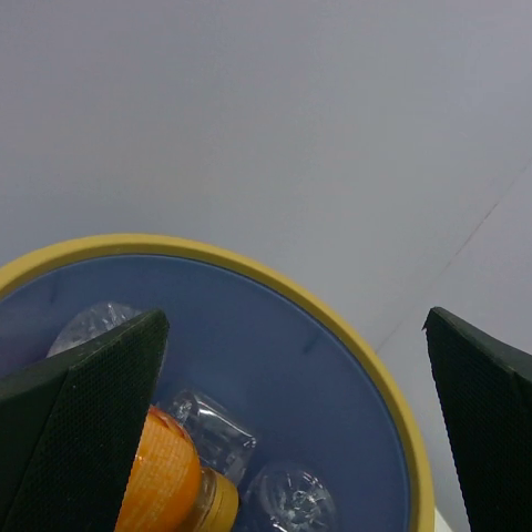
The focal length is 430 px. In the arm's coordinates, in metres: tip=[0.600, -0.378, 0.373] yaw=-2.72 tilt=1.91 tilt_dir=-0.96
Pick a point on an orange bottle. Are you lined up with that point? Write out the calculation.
Orange bottle: pixel (171, 495)
Spot straight below the gripper: (182, 512)
Error right in the image ≈ -0.007 m
Error up in the image ≈ 0.002 m
Image right, in the arm's axes = (cos(yaw), sin(yaw)) = (cos(-2.72), sin(-2.72)) = (-0.912, -0.409)
Image up, in the arm's axes = (-sin(yaw), cos(yaw)) = (0.409, -0.912)
Move = error right · image right + error up · image up = -0.007 · (-0.912, -0.409) + 0.002 · (0.409, -0.912) = (0.007, 0.001) m
Target = tip + move = (0.600, -0.378) + (0.007, 0.001) = (0.607, -0.377) m
Length of the move = √(0.007² + 0.001²) = 0.007 m
Lined up (within 0.02 m)? 0.007 < 0.02, so yes
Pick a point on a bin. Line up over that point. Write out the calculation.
Bin: pixel (255, 343)
Spot straight below the gripper: (182, 512)
Error right in the image ≈ 0.020 m
Error up in the image ≈ 0.148 m
Image right, in the arm's axes = (cos(yaw), sin(yaw)) = (cos(-2.72), sin(-2.72)) = (-0.912, -0.409)
Image up, in the arm's axes = (-sin(yaw), cos(yaw)) = (0.409, -0.912)
Move = error right · image right + error up · image up = 0.020 · (-0.912, -0.409) + 0.148 · (0.409, -0.912) = (0.042, -0.143) m
Target = tip + move = (0.600, -0.378) + (0.042, -0.143) = (0.642, -0.521) m
Length of the move = √(0.042² + (-0.143)²) = 0.149 m
Lined up before moving (within 0.02 m)? 0.149 ≥ 0.02, so no
